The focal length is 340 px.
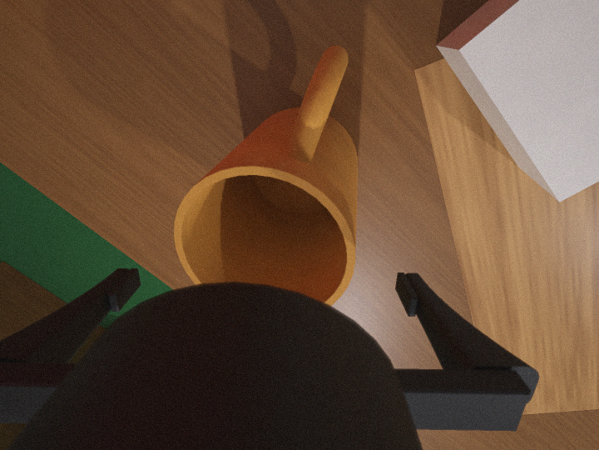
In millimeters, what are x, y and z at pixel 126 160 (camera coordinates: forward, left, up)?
(228, 118, 44)

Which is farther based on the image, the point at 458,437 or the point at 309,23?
the point at 458,437

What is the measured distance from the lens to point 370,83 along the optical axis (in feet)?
0.595

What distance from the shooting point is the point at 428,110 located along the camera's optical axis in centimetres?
18.3

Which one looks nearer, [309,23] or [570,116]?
[570,116]

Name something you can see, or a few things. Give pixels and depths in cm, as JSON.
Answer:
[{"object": "mug", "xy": [279, 212], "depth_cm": 21.8}, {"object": "block", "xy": [536, 84], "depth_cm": 13.0}]

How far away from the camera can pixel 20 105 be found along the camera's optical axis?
221mm

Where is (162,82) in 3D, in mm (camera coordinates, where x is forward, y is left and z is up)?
(199, 81, 84)

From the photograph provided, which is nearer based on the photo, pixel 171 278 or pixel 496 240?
pixel 496 240

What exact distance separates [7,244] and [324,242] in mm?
2017

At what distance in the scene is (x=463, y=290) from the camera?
23.7 centimetres

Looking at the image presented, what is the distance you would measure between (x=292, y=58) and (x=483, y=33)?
0.307ft

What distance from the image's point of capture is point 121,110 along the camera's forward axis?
0.211 meters

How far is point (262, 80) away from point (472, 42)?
0.107m

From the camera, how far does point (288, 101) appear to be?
0.193 metres

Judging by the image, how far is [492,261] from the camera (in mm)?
222

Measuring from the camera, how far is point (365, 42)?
0.566 ft

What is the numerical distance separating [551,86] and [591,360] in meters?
0.228
